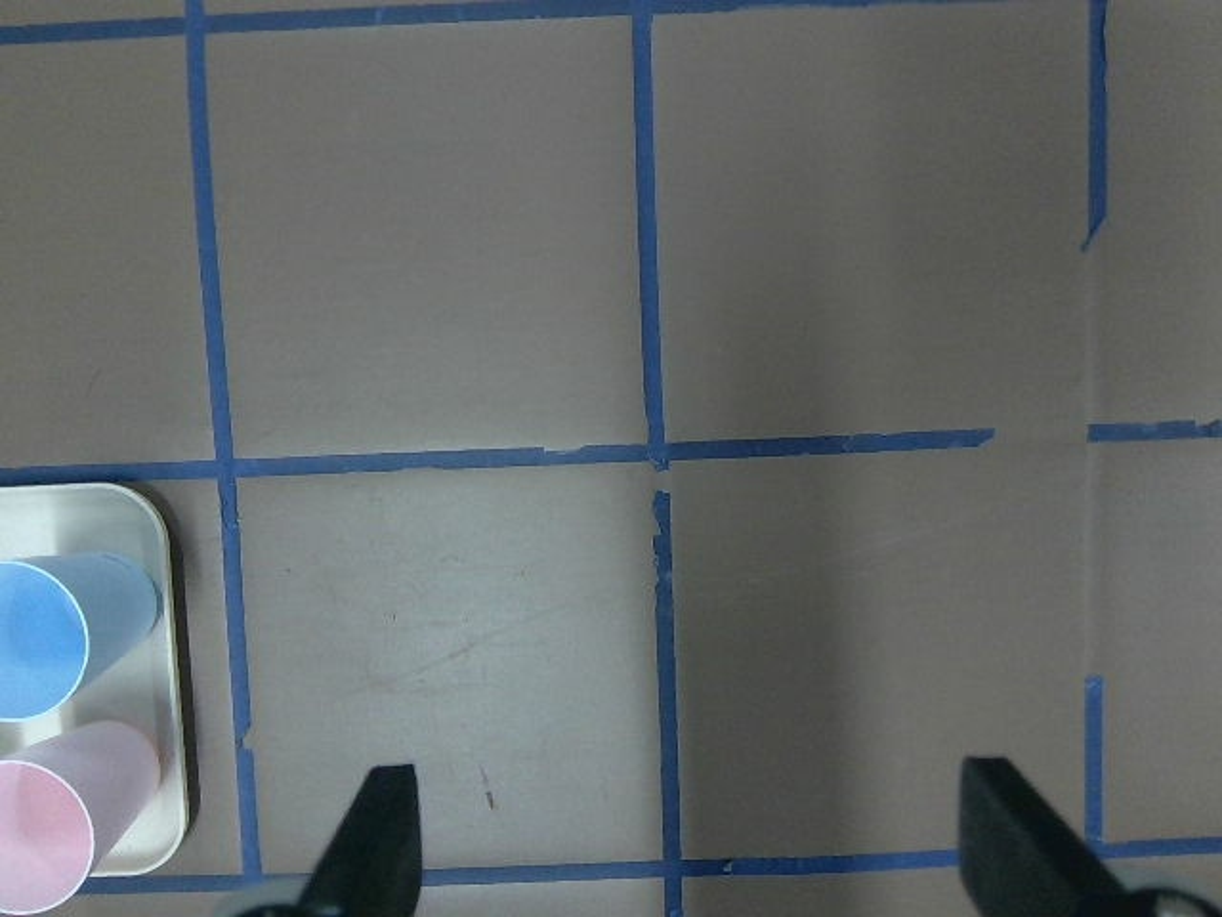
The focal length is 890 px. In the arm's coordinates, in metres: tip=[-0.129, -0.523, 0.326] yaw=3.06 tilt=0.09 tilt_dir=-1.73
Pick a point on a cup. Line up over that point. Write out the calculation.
Cup: pixel (62, 640)
Where the gripper would land: (640, 547)
Gap right in the image ≈ -0.316 m
Gap up in the image ≈ -0.041 m
Image right, in the arm's axes = (cos(yaw), sin(yaw)) = (cos(3.06), sin(3.06)) = (-0.997, 0.082)
Image up, in the arm's axes = (-sin(yaw), cos(yaw)) = (-0.082, -0.997)
Move = gap right × image right + gap up × image up = -0.316 × (-0.997, 0.082) + (-0.041) × (-0.082, -0.997) = (0.318, 0.015) m
Target = tip + move = (-0.129, -0.523) + (0.318, 0.015) = (0.189, -0.508) m
Length of the move = √(0.318² + 0.015²) = 0.318 m
Lined up before the move (within 0.02 m)? 0.318 ≥ 0.02, so no
